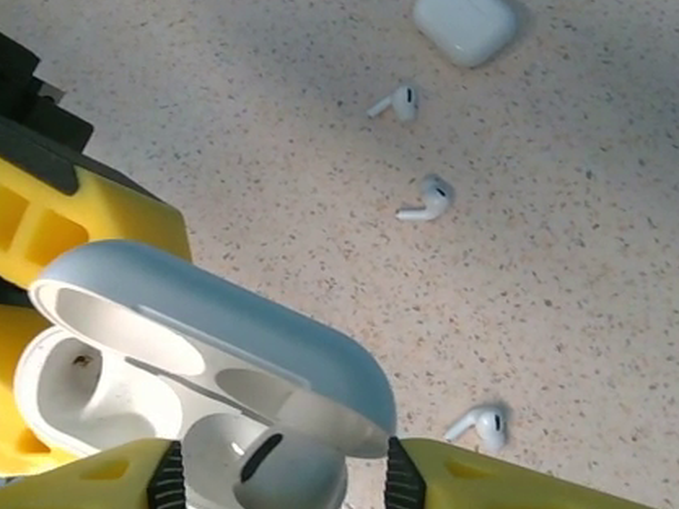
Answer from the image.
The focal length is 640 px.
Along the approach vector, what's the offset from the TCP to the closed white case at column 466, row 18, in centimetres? 32.6
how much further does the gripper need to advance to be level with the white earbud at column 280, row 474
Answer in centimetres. 0.8
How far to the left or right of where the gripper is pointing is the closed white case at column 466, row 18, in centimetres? right 11.1
